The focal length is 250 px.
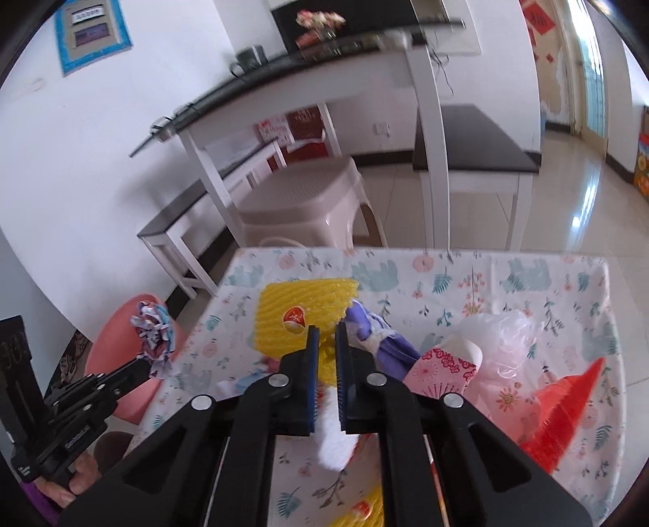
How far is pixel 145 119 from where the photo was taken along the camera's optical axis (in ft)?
2.745

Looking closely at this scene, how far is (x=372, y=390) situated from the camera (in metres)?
0.074

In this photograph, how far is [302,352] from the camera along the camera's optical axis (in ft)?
0.326

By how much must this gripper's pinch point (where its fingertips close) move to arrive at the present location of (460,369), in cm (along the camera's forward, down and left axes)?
(0.1, 2.7, -8.4)

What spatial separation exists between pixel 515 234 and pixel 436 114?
40.1cm

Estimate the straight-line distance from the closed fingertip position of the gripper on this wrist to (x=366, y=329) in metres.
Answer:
0.070

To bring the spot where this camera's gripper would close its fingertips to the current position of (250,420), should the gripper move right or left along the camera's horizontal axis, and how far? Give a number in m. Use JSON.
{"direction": "left", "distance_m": 0.022}

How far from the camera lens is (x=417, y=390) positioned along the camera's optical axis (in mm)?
137

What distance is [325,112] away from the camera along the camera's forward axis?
4.371 ft

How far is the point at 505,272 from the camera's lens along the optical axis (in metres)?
0.214

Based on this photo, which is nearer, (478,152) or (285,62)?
(285,62)

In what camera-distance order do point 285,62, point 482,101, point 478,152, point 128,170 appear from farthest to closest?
point 482,101 > point 128,170 > point 478,152 > point 285,62

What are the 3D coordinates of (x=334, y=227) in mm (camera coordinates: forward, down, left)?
(540, -87, -21)

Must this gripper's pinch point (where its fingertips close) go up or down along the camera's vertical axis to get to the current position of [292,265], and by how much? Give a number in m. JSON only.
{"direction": "up", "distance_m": 0.039}

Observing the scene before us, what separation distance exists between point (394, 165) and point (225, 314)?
165.1 cm

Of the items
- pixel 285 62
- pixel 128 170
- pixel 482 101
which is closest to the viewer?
pixel 285 62

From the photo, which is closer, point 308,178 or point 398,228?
point 308,178

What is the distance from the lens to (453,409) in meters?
0.061

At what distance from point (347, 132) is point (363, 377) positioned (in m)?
1.782

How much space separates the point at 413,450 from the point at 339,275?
248 millimetres

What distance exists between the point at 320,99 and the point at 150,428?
0.592 m

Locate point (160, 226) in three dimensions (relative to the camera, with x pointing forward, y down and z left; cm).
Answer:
(84.8, -16.9, 66.7)

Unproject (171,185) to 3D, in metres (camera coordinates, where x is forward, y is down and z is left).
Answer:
(1.067, -0.422, 0.792)

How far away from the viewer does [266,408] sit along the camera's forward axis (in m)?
0.066

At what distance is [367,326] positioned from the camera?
0.627 ft

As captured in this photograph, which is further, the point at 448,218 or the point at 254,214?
the point at 254,214

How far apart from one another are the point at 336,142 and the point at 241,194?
723mm
